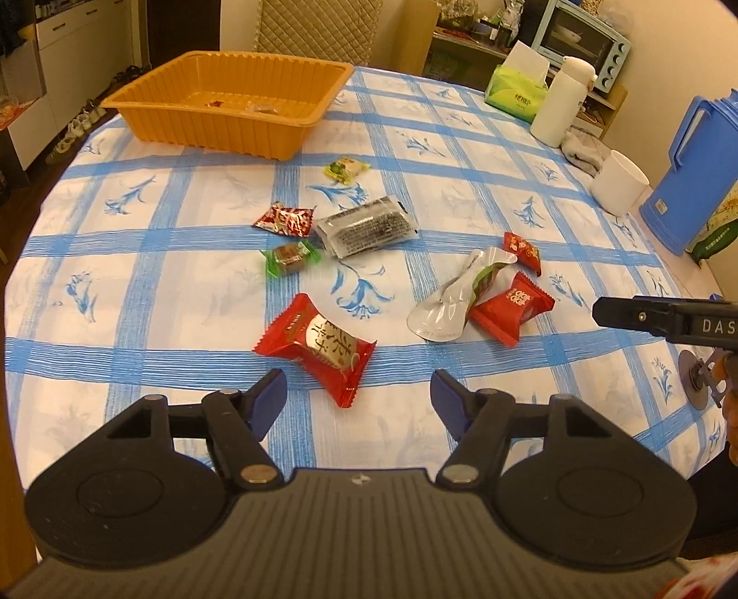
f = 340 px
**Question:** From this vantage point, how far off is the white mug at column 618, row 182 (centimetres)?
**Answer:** 39.6 centimetres

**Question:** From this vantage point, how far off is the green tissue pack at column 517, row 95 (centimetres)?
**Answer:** 55.0 centimetres

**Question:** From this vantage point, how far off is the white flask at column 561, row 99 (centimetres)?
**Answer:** 46.4 centimetres

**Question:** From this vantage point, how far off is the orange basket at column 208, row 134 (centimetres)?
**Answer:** 31.6 centimetres

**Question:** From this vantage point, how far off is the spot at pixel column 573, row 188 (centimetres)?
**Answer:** 45.3 centimetres

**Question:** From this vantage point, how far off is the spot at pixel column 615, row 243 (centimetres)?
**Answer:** 39.0 centimetres

